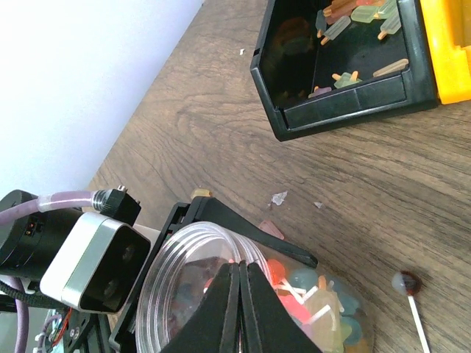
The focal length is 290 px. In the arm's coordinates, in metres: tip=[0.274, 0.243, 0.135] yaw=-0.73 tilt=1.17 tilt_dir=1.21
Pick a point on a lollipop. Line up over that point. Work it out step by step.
Lollipop: pixel (406, 282)
Going straight down, the gripper lands at: (340, 311)
Error right in the picture ~ 0.028 m
Error up in the picture ~ 0.015 m
Picture right, in the arm's axes = (cos(yaw), sin(yaw)) = (cos(-0.73), sin(-0.73)) = (0.745, -0.667)
Picture up, in the arm's axes = (-sin(yaw), cos(yaw)) = (0.667, 0.745)
Move = error right * picture right + error up * picture up = 0.028 * (0.745, -0.667) + 0.015 * (0.667, 0.745) = (0.031, -0.008) m
Target = tip + move = (0.274, 0.243) + (0.031, -0.008) = (0.305, 0.235) m
Distance to move = sqrt(0.031**2 + (-0.008)**2) = 0.032 m
Lined up to begin with (within 0.02 m)? 0.032 >= 0.02, so no
